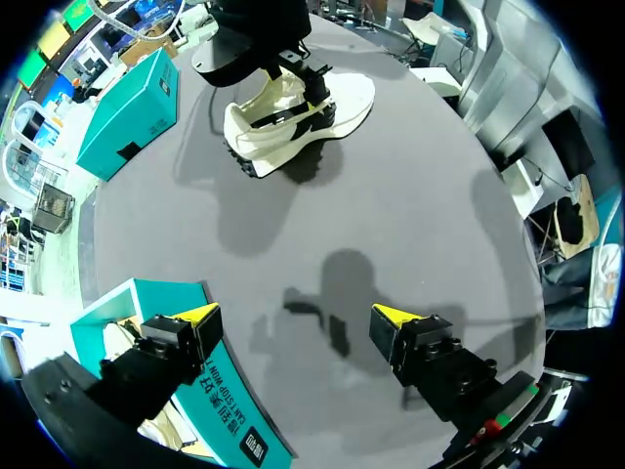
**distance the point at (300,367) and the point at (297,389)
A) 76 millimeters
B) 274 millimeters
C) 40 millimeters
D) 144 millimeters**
C) 40 millimeters

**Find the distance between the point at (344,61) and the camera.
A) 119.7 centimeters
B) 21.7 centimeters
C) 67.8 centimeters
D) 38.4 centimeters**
D) 38.4 centimeters

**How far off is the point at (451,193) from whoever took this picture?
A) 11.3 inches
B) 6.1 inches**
A) 11.3 inches

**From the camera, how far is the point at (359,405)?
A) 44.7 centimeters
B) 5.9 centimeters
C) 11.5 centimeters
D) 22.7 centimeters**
D) 22.7 centimeters

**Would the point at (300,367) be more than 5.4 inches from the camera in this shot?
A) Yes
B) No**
A) Yes

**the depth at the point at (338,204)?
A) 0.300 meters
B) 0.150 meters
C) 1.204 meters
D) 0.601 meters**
A) 0.300 meters

